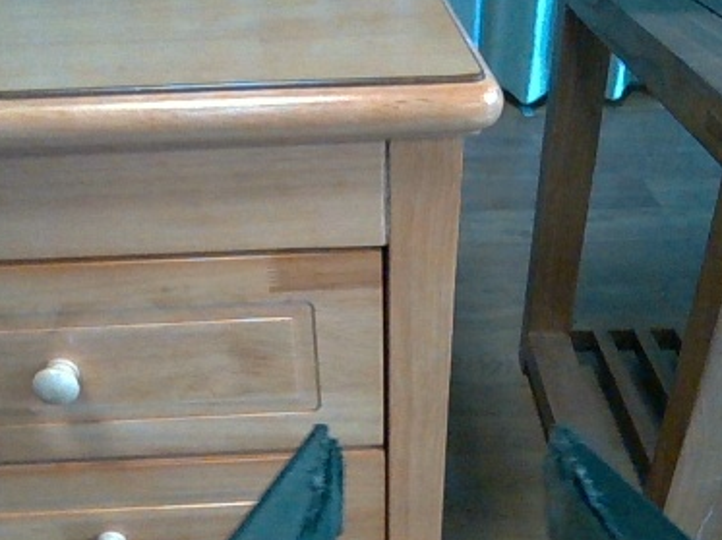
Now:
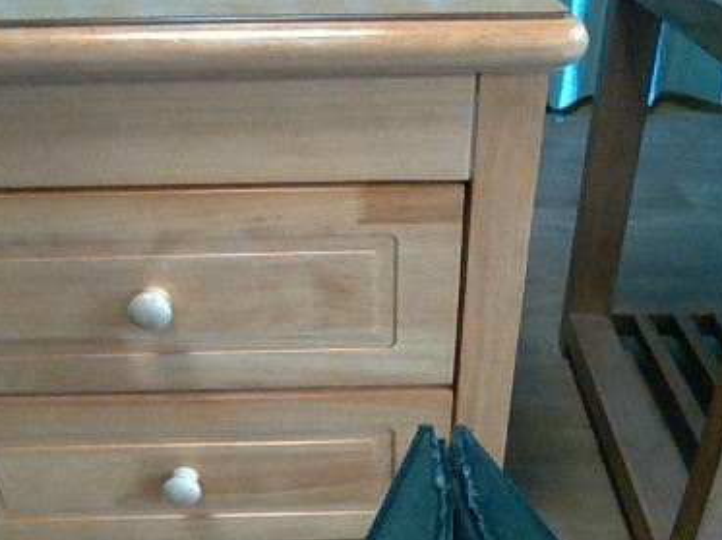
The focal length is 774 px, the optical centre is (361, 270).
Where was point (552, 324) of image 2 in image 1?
[512, 339]
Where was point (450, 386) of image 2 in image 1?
[380, 446]
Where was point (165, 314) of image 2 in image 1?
[72, 388]
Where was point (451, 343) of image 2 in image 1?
[379, 405]
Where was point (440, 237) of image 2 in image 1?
[359, 302]
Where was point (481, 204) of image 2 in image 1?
[399, 269]
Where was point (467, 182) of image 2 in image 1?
[384, 248]
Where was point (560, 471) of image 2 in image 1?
[515, 499]
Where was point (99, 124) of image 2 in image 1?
out of view
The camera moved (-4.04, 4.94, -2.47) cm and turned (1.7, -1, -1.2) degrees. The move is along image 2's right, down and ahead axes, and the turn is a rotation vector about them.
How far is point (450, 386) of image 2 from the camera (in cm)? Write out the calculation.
Match in image 1: (380, 446)
Lens distortion: small
Corrected for the turn = (380, 446) rotated by (-1.7, 1, 1.2) degrees = (390, 471)
Disparity in y = 471 - 386 = 85 px
Pixels from centre = 471 - 270 = 201 px
Depth = (focal length * move down - pixels from centre * move ahead) / disparity = (774 * 4.94 - 201 * (-2.47)) / 85 = (3823.56 - (-496.47)) / 85 = 4320.03 / 85 = 50.8 cm
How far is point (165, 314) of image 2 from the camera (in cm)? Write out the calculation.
Match in image 1: (72, 388)
Lens distortion: small
Corrected for the turn = (72, 388) rotated by (-1.7, 1, 1.2) degrees = (83, 405)
Disparity in y = 405 - 314 = 91 px
Pixels from centre = 405 - 270 = 135 px
Depth = (focal length * move down - pixels from centre * move ahead) / disparity = (774 * 4.94 - 135 * (-2.47)) / 91 = (3823.56 - (-333.45)) / 91 = 4157.01 / 91 = 45.7 cm
